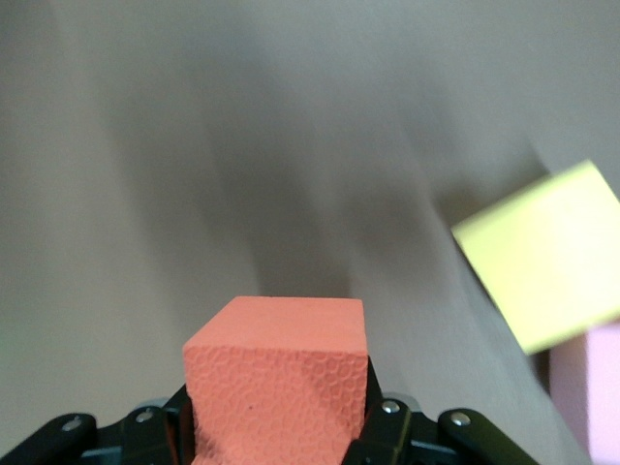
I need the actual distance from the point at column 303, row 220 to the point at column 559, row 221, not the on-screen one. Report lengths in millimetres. 146 millimetres
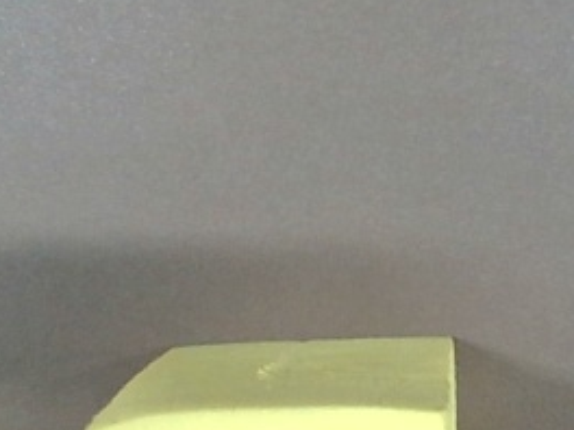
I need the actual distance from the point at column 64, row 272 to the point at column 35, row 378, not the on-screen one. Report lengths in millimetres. 27 millimetres
